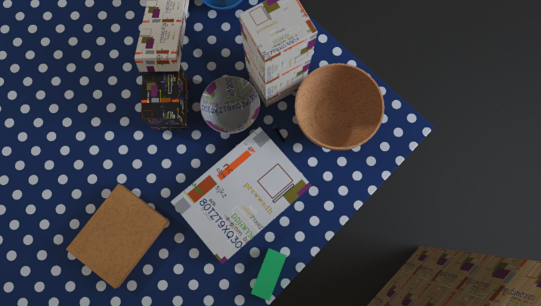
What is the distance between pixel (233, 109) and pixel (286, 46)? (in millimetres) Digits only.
227

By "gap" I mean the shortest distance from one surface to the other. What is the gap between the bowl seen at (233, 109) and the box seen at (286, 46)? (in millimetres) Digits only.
6

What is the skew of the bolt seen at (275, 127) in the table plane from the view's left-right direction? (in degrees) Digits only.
57

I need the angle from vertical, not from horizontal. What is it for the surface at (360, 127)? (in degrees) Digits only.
49

